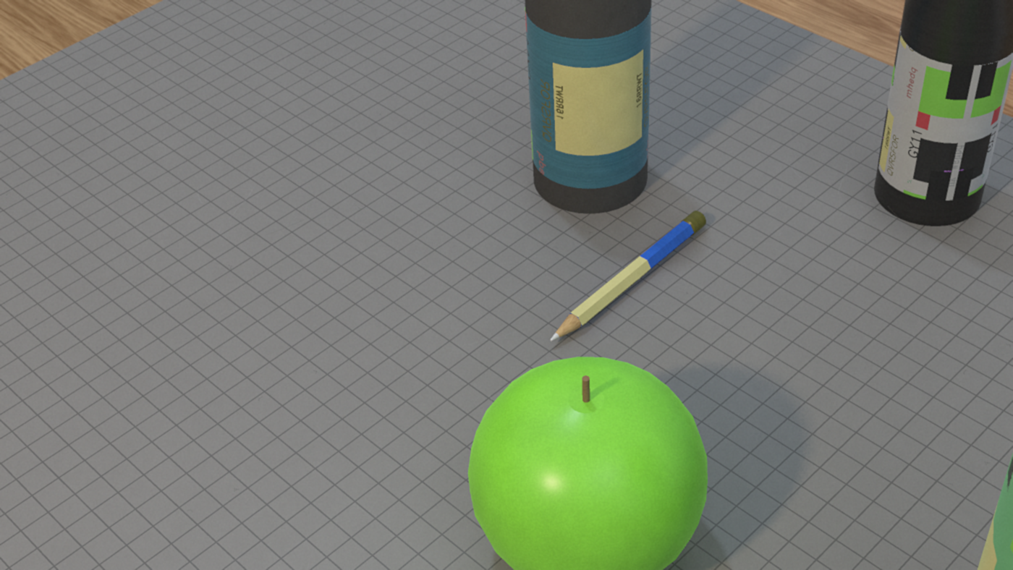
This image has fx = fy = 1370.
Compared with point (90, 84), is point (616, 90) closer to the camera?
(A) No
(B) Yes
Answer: B
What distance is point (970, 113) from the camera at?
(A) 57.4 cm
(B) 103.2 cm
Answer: A
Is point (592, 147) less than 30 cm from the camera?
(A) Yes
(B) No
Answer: B
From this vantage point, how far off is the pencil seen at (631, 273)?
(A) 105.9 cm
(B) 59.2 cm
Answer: B
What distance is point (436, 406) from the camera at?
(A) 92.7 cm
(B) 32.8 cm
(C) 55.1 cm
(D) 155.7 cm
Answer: C
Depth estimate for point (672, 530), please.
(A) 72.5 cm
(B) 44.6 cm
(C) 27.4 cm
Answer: B
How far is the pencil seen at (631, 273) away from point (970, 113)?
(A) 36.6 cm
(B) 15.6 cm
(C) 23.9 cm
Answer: B
